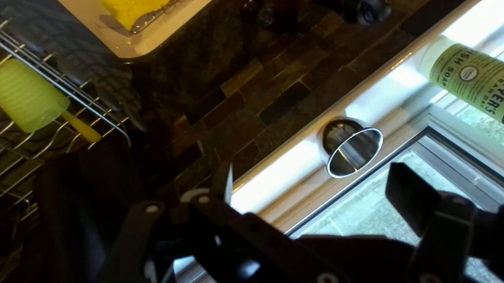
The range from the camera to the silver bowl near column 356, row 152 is 0.441m.
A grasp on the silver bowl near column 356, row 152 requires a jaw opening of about 0.087m.
